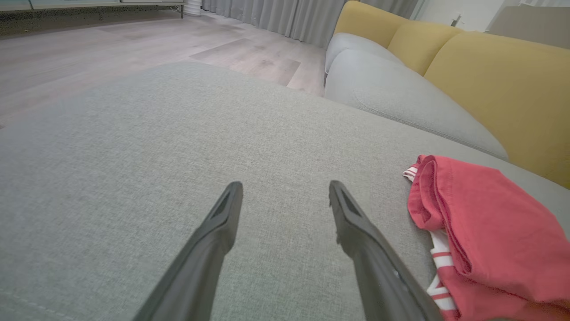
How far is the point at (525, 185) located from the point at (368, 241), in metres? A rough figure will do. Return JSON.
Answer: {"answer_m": 0.49}
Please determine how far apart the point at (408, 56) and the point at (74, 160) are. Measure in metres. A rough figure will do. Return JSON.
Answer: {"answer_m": 2.18}
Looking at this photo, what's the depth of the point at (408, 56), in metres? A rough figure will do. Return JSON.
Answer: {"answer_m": 1.79}
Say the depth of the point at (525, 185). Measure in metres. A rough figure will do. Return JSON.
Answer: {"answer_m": 0.36}
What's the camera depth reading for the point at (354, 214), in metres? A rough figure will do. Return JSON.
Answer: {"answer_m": 0.08}
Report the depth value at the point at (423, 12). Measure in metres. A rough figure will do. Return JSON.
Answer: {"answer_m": 2.58}
